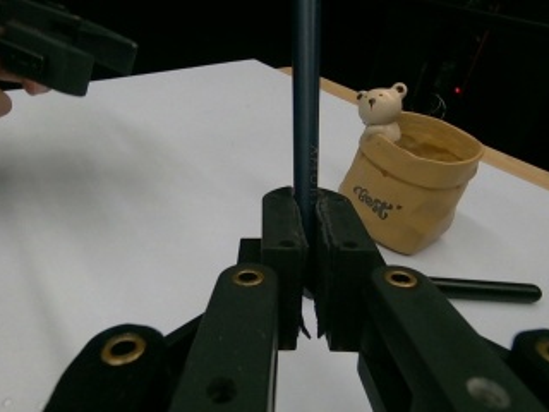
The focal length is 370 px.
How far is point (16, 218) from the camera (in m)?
0.262
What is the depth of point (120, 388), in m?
0.045
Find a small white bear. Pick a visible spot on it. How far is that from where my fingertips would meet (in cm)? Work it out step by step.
Where the fingertips would meet: at (299, 227), depth ≈ 11.2 cm
Small white bear: at (378, 100), depth ≈ 23.4 cm
Forward = object depth − fingertip depth = 23.4 − 11.2 = 12.2 cm
Right of the fingertips ≈ 5.9 cm
Down from the fingertips ≈ -7.3 cm
Distance = √(forward² + right² + down²) = √(12.2² + 5.9² + (-7.3)²) = 15.4 cm
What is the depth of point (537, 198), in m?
0.347
